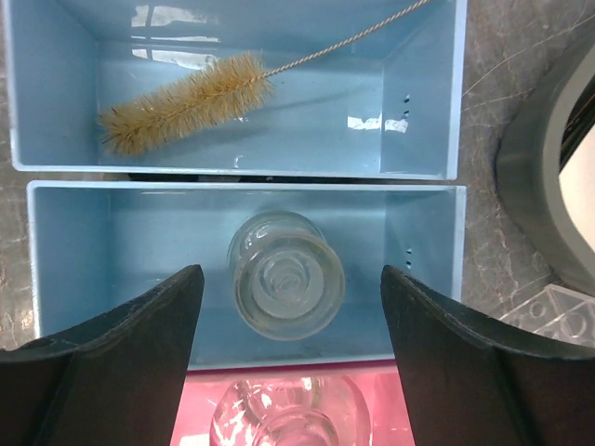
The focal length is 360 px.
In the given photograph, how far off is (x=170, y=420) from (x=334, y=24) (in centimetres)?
17.1

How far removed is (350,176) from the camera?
14.3cm

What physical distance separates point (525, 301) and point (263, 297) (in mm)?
203

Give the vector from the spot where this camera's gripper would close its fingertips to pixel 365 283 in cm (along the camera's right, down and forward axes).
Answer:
(4.4, 1.6, 7.2)

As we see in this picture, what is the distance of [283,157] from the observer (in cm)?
20.7

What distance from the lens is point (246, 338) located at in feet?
0.545

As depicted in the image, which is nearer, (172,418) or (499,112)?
(172,418)

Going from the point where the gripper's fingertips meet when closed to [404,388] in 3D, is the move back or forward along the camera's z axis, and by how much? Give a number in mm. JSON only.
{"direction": "back", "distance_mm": 30}

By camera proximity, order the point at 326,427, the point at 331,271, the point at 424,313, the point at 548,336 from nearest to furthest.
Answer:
the point at 424,313
the point at 331,271
the point at 326,427
the point at 548,336

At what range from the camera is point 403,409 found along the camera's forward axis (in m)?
0.187

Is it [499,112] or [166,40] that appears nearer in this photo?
[166,40]

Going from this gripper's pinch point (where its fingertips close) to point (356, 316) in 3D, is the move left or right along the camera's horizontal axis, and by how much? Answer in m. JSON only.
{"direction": "right", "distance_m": 0.035}

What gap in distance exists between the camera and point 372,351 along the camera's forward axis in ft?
0.512

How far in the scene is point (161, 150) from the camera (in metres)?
0.196

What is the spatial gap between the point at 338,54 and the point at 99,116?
0.131 metres

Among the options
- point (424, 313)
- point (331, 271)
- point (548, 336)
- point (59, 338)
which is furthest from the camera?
point (548, 336)

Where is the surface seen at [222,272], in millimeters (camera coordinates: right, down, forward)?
(-42, 28, 209)

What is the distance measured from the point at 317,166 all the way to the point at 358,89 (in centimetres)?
5.0

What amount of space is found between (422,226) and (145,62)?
0.167 m

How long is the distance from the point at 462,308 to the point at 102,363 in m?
0.088

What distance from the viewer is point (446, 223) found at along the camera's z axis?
153 millimetres

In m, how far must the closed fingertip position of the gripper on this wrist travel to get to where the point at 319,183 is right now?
0.039

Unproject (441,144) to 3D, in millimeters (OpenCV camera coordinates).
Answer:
(60, -33, 149)

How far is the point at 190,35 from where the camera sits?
181mm

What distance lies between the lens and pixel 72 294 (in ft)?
0.508

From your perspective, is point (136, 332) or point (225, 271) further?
point (225, 271)

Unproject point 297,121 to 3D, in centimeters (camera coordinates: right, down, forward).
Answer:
(0.1, -5.8, 20.7)
